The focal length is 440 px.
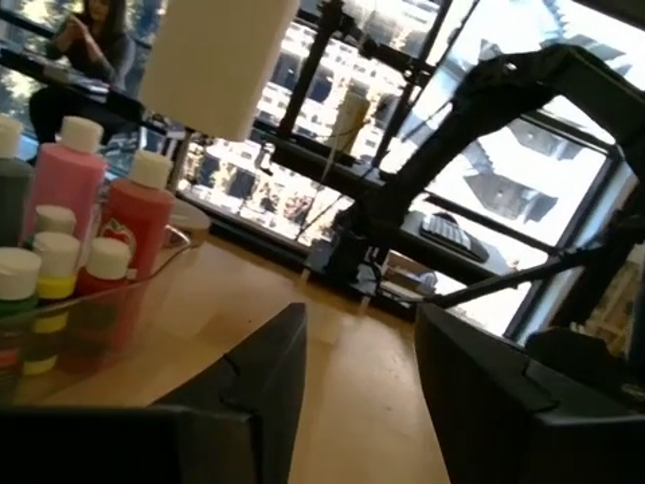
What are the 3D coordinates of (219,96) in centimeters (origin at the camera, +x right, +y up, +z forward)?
(-13.4, 19.1, 56.9)

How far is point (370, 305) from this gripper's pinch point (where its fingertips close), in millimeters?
622

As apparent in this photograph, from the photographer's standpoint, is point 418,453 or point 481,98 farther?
point 481,98

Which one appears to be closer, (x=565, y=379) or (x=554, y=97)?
(x=565, y=379)

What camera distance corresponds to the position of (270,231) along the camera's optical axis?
2.707ft

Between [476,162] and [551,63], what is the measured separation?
3.101 m

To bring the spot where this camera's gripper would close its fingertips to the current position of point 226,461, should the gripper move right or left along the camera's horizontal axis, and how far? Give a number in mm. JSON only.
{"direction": "left", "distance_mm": 20}

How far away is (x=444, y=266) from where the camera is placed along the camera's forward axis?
1.096 meters

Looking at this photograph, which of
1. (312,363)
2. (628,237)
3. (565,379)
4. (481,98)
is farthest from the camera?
(628,237)

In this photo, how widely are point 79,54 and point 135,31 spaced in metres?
0.554

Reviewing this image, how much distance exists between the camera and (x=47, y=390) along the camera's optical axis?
29.1 cm

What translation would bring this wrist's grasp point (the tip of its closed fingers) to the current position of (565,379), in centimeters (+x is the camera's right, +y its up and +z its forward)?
(2.8, -0.1, -4.2)

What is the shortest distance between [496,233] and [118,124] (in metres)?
2.841

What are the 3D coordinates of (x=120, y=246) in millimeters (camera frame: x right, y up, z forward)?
(-149, -4, 318)

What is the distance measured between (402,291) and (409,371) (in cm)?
24.4

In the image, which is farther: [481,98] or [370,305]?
[370,305]

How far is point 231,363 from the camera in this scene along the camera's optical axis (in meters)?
0.071

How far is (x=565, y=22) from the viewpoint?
302.7cm

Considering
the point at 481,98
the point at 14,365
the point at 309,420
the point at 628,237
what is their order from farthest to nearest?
the point at 628,237, the point at 481,98, the point at 309,420, the point at 14,365

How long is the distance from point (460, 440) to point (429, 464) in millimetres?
367

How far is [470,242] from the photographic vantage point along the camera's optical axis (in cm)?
128.0

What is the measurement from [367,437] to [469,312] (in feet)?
1.482

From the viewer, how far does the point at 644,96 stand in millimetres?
373

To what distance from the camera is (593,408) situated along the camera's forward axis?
0.192ft

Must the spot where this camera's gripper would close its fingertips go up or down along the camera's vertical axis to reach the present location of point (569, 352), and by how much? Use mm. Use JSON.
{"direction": "down", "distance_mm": 56}

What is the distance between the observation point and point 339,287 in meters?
0.725

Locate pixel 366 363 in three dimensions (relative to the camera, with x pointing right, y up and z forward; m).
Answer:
(0.053, -0.148, 0.528)
